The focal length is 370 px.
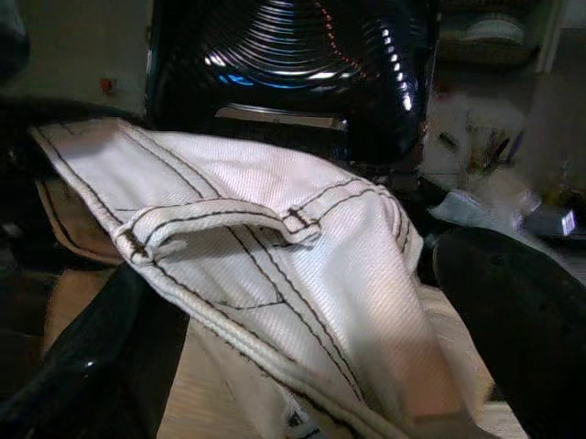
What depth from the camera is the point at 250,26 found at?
571mm

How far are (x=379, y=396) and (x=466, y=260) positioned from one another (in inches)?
1.46

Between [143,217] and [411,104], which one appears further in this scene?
[411,104]

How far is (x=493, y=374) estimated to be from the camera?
0.078 meters

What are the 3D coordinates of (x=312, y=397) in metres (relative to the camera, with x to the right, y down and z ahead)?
(0.004, 0.033, 0.067)

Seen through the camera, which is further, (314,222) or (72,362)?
(314,222)

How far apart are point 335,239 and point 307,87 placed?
0.517m

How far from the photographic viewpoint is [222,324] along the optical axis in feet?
0.231

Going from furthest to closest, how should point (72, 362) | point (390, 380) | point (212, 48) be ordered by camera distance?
point (212, 48) > point (390, 380) > point (72, 362)

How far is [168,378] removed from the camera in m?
0.071

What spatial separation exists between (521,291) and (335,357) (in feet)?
0.130

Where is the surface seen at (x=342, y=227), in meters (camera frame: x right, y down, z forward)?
(0.014, 0.003, 0.103)

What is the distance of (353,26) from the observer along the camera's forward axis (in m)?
0.586

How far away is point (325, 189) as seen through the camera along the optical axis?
11.4 cm

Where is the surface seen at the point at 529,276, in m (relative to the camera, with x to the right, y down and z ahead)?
(0.046, 0.012, 0.071)

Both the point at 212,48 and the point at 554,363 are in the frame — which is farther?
the point at 212,48

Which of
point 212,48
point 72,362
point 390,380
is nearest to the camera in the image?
point 72,362

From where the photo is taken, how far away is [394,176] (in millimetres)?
548

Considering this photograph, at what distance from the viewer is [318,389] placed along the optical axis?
68mm

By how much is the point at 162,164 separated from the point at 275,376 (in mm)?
74

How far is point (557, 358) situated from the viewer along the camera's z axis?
0.063 metres

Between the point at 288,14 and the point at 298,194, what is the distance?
1.833ft

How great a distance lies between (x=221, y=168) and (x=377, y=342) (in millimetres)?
71
